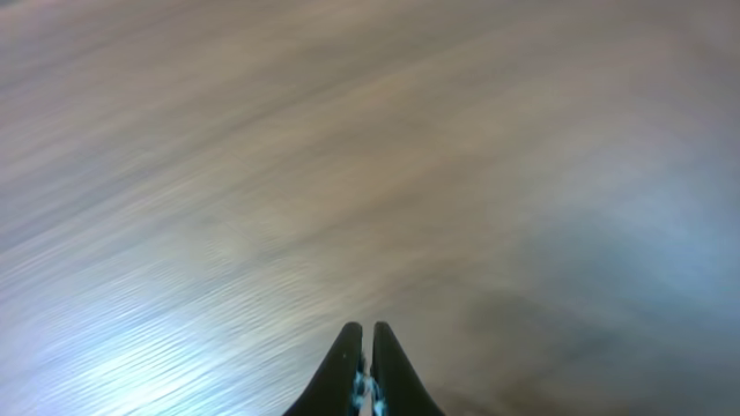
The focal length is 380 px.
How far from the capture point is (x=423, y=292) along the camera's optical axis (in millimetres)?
219

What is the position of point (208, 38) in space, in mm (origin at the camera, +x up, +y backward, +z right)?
(136, -297, -129)

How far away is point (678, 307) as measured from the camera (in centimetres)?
20.9

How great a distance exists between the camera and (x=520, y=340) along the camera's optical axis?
0.680ft

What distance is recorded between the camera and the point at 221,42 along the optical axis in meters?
0.295

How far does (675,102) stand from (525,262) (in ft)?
0.532

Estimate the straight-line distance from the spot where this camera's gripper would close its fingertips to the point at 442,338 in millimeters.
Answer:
128

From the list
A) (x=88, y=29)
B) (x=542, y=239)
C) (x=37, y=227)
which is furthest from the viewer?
(x=88, y=29)

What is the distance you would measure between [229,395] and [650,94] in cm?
33.3

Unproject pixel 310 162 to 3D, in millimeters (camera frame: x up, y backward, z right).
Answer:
(32, -253, -41)

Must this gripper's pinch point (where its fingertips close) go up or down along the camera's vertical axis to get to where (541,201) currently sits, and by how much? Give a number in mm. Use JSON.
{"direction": "up", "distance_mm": 38}

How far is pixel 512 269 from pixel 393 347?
0.537 ft

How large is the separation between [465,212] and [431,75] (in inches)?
4.22

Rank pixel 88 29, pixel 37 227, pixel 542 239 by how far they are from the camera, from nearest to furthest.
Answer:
pixel 542 239 → pixel 37 227 → pixel 88 29

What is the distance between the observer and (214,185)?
0.823 ft

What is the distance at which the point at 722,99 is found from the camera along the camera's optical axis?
0.254 m

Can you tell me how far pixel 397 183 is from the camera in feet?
0.803

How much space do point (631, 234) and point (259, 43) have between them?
0.293m

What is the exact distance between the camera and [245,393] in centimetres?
20.5

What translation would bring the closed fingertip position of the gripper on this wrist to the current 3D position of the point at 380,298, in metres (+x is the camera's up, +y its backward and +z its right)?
(-0.019, -0.124, 0.007)

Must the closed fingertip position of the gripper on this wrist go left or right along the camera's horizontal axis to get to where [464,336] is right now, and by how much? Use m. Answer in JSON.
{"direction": "right", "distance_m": 0.053}

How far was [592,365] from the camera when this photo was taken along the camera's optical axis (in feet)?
0.659

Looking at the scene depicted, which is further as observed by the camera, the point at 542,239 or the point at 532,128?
the point at 532,128

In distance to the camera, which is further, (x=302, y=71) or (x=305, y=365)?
(x=302, y=71)

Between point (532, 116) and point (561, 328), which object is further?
point (532, 116)

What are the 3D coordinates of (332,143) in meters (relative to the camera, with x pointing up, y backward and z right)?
(0.045, -0.257, -0.026)

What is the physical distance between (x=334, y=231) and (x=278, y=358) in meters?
0.080
